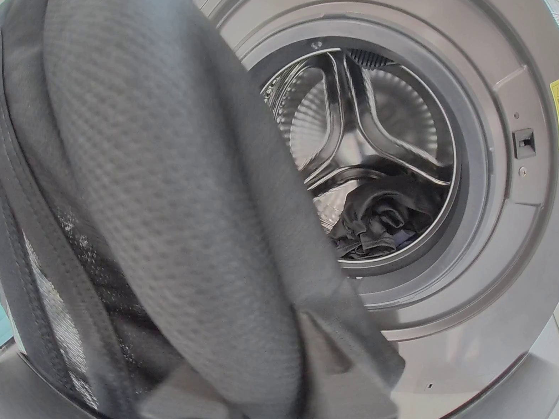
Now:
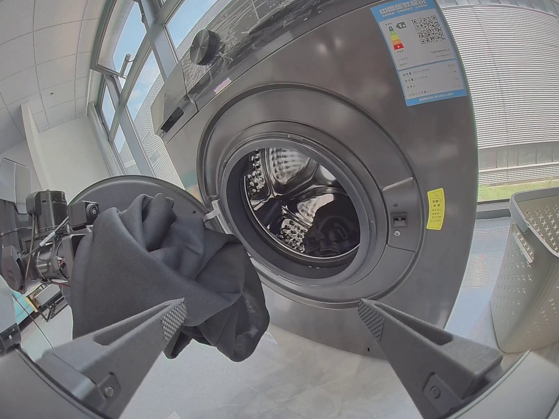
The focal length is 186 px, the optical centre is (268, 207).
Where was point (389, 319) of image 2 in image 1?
on the gripper
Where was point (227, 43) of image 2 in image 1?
out of view
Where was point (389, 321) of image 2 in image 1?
on the gripper
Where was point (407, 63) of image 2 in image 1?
out of view
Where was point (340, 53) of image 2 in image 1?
out of view
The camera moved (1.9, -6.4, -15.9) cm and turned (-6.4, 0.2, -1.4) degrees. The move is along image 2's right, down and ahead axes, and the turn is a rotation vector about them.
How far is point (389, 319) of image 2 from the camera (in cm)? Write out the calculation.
Match in image 1: it moves with the camera, so can't triangulate
Estimated depth: about 6.9 cm
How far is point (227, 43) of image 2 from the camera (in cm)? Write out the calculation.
Match in image 1: out of view, so can't triangulate
Estimated depth: about 20.5 cm
